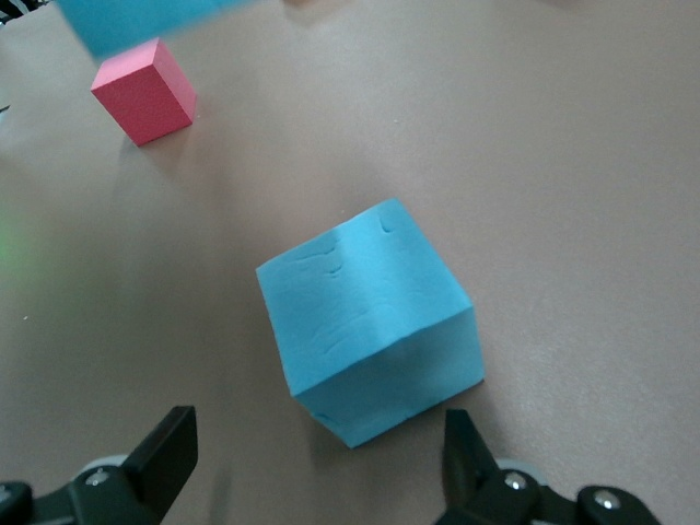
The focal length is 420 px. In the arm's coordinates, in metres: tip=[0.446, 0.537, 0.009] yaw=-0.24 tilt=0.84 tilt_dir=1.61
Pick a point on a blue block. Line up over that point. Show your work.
Blue block: at (111, 26)
Spot straight below the gripper: (324, 418)
Gap right in the image ≈ -0.078 m
Gap up in the image ≈ 0.168 m
Image right, in the arm's axes = (cos(yaw), sin(yaw)) = (cos(-0.24), sin(-0.24)) = (0.971, -0.238)
Image up, in the arm's axes = (-sin(yaw), cos(yaw)) = (0.238, 0.971)
Move = gap right × image right + gap up × image up = -0.078 × (0.971, -0.238) + 0.168 × (0.238, 0.971) = (-0.036, 0.182) m
Target = tip + move = (0.446, 0.537) + (-0.036, 0.182) = (0.410, 0.719) m
Distance to move = √((-0.036)² + 0.182²) = 0.186 m
Lined up before the move (within 0.02 m)? 0.186 ≥ 0.02, so no
